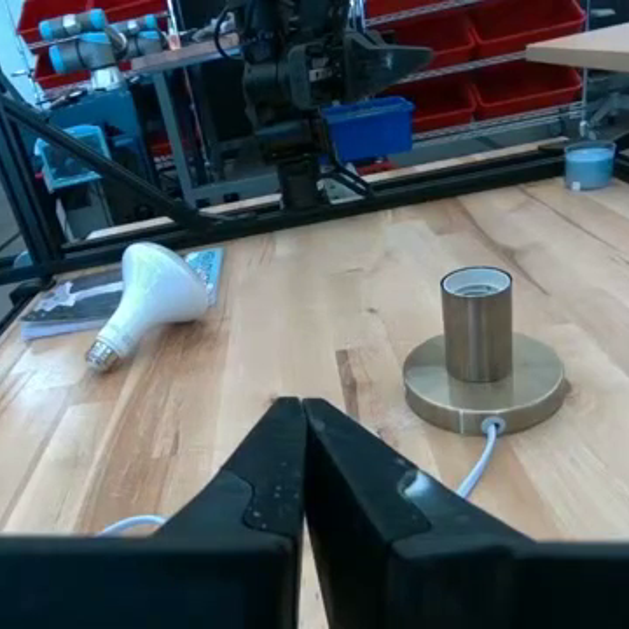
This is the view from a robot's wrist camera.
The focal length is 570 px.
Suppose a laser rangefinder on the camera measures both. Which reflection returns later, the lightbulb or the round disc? The lightbulb.
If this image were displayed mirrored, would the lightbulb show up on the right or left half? Right.
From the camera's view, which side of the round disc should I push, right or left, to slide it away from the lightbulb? Left.
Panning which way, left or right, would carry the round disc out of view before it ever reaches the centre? Left.
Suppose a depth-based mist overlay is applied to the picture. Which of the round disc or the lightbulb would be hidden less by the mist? The round disc.
